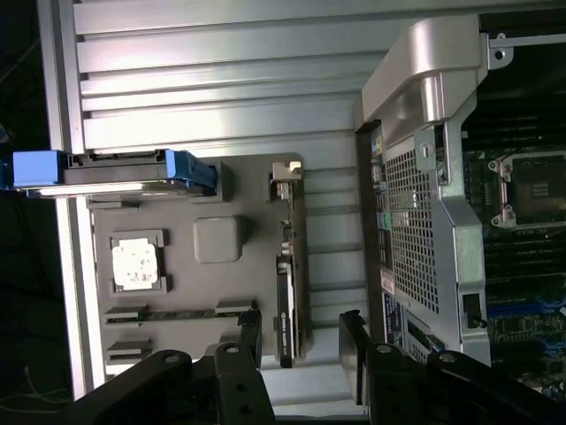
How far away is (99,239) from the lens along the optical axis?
14.05 inches

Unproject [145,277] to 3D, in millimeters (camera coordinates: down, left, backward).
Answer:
(60, 135, -343)

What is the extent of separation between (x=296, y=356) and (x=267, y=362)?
9.0 centimetres

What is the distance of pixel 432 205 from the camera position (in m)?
0.220

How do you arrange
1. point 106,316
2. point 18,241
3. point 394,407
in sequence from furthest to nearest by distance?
point 18,241 > point 106,316 > point 394,407

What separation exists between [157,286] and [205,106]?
190 mm

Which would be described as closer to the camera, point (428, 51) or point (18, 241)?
point (428, 51)

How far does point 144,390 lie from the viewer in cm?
8.6

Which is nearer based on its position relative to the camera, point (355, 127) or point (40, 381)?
point (355, 127)

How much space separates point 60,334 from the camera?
1.196m

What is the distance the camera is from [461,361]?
0.096m

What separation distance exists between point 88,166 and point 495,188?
1.168ft

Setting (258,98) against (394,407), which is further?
(258,98)

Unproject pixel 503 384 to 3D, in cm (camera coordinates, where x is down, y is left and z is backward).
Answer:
(4.1, -5.5, -8.5)

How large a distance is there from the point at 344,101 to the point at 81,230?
0.306 metres

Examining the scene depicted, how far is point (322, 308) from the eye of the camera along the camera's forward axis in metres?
0.367

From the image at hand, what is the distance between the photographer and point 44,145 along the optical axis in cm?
118.7

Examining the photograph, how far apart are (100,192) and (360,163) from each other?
0.767 feet

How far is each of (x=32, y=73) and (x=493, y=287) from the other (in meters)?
1.476

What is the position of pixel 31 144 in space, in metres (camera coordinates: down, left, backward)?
(-0.249, 0.867, -1.190)

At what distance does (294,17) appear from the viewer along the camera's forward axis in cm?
35.9

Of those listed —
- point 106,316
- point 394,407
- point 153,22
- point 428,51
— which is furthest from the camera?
point 153,22

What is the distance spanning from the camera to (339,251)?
0.365 m
